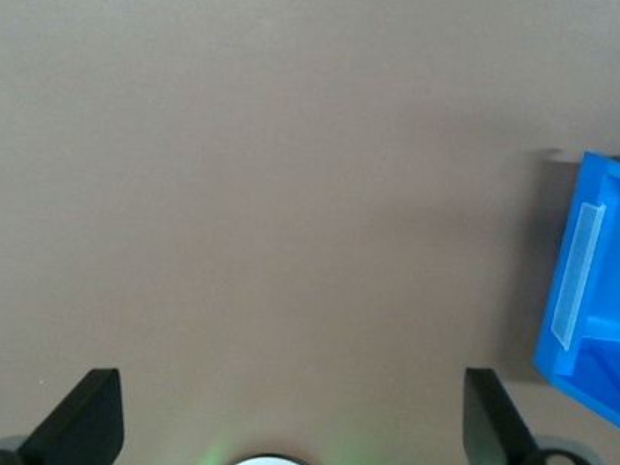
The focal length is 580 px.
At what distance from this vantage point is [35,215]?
670mm

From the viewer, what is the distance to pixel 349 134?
2.014ft

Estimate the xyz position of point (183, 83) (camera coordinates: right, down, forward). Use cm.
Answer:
(-13.3, -15.8, 60.6)

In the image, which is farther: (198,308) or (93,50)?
(198,308)

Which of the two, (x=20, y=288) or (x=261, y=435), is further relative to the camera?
(x=261, y=435)

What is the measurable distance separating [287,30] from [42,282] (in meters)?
0.41

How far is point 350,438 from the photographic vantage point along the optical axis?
2.446 feet

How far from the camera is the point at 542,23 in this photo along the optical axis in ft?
1.84

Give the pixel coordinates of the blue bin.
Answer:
(598, 272)

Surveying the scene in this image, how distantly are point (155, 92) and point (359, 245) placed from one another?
277mm

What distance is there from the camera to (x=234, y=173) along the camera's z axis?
63.7cm

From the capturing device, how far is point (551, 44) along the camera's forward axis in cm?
56.8

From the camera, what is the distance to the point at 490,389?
0.14 meters

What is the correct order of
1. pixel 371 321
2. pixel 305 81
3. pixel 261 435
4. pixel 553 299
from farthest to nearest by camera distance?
1. pixel 261 435
2. pixel 371 321
3. pixel 553 299
4. pixel 305 81

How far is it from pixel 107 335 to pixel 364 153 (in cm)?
37.8

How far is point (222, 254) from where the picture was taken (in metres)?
0.67

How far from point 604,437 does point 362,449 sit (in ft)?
0.98

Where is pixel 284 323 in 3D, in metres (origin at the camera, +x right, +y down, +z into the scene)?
(-0.030, 0.106, 0.696)
